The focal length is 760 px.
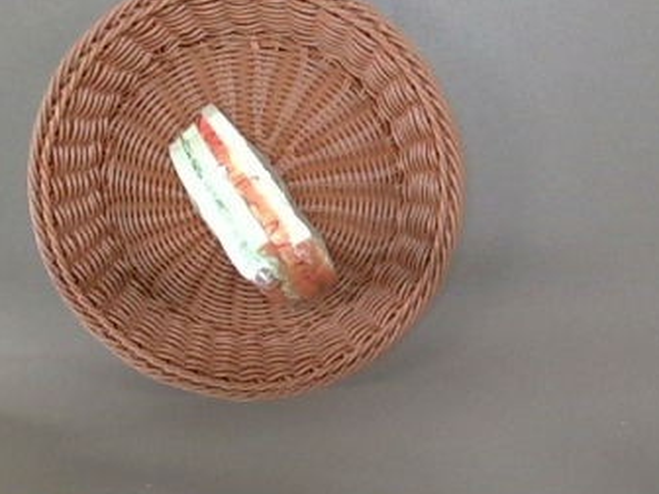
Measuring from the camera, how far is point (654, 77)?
1.823 feet

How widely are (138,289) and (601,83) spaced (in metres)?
0.374

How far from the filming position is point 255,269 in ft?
1.502

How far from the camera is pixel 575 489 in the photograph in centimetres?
61.5

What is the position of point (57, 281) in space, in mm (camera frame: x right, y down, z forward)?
(-188, 24, 529)

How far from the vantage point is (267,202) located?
1.487 ft

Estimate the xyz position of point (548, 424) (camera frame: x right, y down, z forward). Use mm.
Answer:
(177, 144, 605)

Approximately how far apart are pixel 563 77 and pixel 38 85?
0.384m

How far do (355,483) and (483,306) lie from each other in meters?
0.179

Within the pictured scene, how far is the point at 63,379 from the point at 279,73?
0.963ft

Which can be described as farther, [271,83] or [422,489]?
[422,489]

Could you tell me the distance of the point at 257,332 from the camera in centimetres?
57.8

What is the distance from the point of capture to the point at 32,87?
56.3 cm

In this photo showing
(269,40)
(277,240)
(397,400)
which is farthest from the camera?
(397,400)

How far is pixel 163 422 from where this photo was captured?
2.000ft

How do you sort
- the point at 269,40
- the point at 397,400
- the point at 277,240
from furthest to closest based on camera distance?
the point at 397,400 > the point at 269,40 > the point at 277,240

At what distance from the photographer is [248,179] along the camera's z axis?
45.9 cm

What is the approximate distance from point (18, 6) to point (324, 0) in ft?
0.737

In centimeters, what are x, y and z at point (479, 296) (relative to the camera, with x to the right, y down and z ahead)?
(11.7, 3.9, 58.7)

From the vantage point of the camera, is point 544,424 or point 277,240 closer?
point 277,240

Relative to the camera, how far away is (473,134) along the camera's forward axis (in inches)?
22.24

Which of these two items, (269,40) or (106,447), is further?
(106,447)
